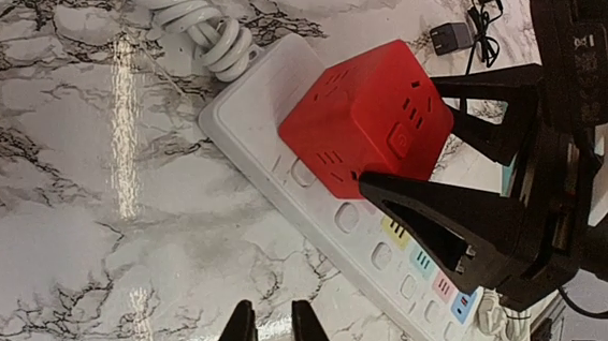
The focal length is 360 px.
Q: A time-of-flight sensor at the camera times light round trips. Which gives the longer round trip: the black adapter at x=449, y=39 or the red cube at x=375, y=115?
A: the black adapter
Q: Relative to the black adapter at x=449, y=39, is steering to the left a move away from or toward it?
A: away from
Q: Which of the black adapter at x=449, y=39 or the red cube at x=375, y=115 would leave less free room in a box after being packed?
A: the red cube
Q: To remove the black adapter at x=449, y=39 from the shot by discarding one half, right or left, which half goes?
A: right
